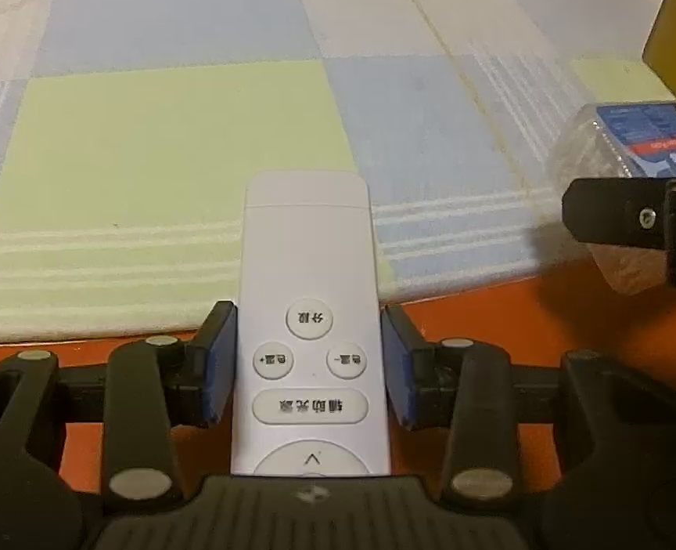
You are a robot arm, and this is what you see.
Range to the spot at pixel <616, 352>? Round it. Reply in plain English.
From the lens, the spot at pixel <616, 352> is about 20 cm away.

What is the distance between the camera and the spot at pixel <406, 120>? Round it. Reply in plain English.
The depth of the spot at pixel <406, 120> is 26 cm.

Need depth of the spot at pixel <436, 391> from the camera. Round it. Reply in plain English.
The photo places the spot at pixel <436, 391> at a depth of 11 cm.

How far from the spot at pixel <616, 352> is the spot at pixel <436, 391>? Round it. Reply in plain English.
The vector from the spot at pixel <436, 391> to the spot at pixel <616, 352> has a length of 12 cm.

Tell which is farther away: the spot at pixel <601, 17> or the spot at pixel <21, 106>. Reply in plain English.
Between the spot at pixel <601, 17> and the spot at pixel <21, 106>, the more distant from the lens is the spot at pixel <601, 17>.

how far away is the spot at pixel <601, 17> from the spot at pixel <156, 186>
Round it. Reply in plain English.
distance from the spot at pixel <156, 186> to the spot at pixel <601, 17> is roughly 32 cm

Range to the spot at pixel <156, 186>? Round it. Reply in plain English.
Measured from the camera, the spot at pixel <156, 186> is 21 cm away.

